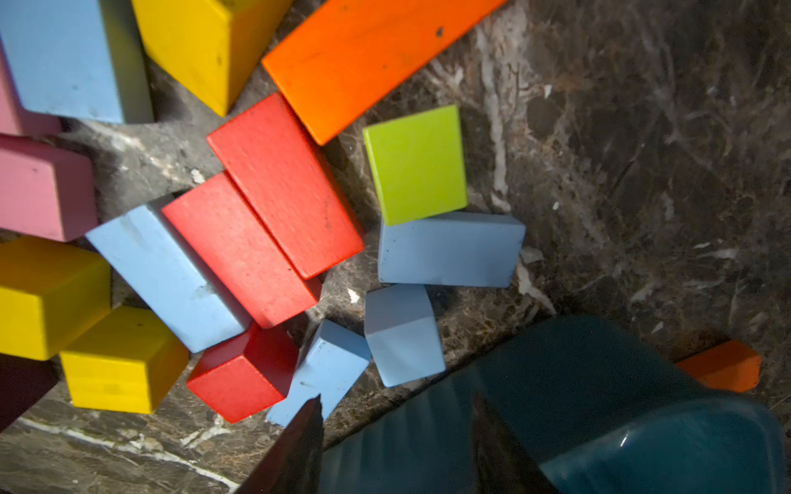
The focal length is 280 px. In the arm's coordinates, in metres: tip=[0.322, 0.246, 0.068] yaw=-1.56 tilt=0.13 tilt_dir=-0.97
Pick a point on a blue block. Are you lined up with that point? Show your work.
Blue block: at (457, 249)
Going straight down, the gripper lands at: (387, 355)
Gap right in the picture ~ 0.031 m
Gap up in the picture ~ 0.041 m
Picture right, in the arm's axes = (cos(yaw), sin(yaw)) = (cos(-1.56), sin(-1.56)) = (0.011, -1.000)
Picture up, in the arm's axes = (-sin(yaw), cos(yaw)) = (1.000, 0.011)
Move = gap right * picture right + gap up * picture up = 0.031 * (0.011, -1.000) + 0.041 * (1.000, 0.011) = (0.041, -0.031) m
New position = tip + move = (0.322, 0.246) + (0.041, -0.031) = (0.363, 0.215) m
Distance to move = sqrt(0.041**2 + (-0.031)**2) = 0.051 m
Lined up (within 0.02 m)? 0.051 >= 0.02, so no
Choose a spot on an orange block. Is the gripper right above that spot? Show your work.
Orange block: at (363, 43)
Going straight down, the gripper lands at: (387, 355)
Gap right in the picture ~ -0.006 m
Gap up in the picture ~ 0.107 m
Picture right, in the arm's axes = (cos(yaw), sin(yaw)) = (cos(-1.56), sin(-1.56)) = (0.011, -1.000)
Picture up, in the arm's axes = (-sin(yaw), cos(yaw)) = (1.000, 0.011)
Move = gap right * picture right + gap up * picture up = -0.006 * (0.011, -1.000) + 0.107 * (1.000, 0.011) = (0.107, 0.007) m
New position = tip + move = (0.322, 0.246) + (0.107, 0.007) = (0.429, 0.253) m
Distance to move = sqrt(0.107**2 + 0.007**2) = 0.107 m
Lined up (within 0.02 m)? 0.107 >= 0.02, so no
